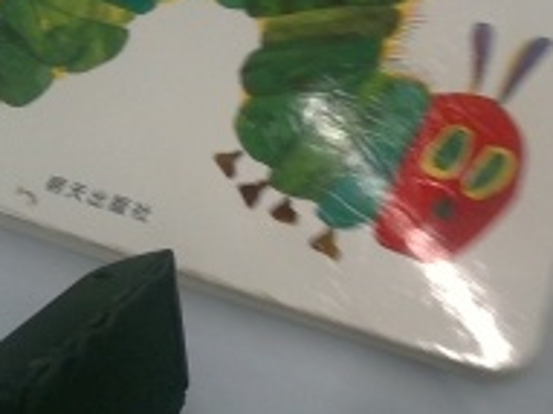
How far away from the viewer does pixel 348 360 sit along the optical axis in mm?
131

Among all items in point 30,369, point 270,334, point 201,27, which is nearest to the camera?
point 30,369

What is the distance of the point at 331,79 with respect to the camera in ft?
0.49

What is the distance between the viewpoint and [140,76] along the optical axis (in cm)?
16.2

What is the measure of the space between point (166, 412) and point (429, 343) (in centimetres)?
5.3

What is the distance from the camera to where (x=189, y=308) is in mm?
145

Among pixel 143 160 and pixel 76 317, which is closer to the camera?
pixel 76 317

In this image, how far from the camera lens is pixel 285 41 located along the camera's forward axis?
0.16m

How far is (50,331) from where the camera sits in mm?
73

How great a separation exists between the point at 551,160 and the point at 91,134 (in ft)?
0.34

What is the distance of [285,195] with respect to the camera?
0.14 m

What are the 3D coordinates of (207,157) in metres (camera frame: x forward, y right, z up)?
(0.147, -0.015, 0.011)

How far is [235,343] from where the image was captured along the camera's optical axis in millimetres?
138

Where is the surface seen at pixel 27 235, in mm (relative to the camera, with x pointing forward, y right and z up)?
(165, -58, -7)

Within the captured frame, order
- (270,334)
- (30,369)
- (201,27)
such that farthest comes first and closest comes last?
(201,27) > (270,334) > (30,369)

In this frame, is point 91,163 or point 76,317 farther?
point 91,163

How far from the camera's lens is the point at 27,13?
0.18 metres

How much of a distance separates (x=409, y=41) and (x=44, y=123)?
87 millimetres

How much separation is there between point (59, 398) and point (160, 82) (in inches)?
4.09

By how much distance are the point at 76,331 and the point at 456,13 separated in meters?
0.12

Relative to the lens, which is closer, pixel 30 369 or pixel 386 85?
pixel 30 369

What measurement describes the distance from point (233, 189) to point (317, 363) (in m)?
0.04

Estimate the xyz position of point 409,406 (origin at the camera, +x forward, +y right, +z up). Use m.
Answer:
(0.123, 0.027, -0.040)
